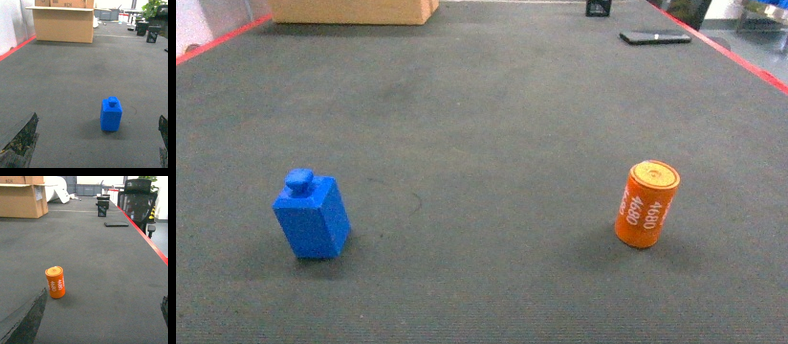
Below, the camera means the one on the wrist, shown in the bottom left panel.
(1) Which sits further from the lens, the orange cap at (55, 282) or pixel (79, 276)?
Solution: pixel (79, 276)
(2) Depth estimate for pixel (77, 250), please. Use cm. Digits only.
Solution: 67.2
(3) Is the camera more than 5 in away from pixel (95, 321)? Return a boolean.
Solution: True
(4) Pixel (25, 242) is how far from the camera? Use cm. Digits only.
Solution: 75.5
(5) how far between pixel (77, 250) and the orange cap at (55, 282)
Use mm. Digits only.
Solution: 330
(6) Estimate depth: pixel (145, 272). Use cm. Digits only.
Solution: 50.9
